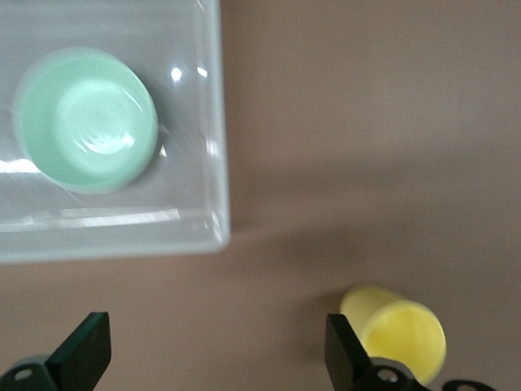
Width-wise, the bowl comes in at 147mm.
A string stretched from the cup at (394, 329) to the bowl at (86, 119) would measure 372mm.
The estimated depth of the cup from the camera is 367mm.
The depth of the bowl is 361mm.
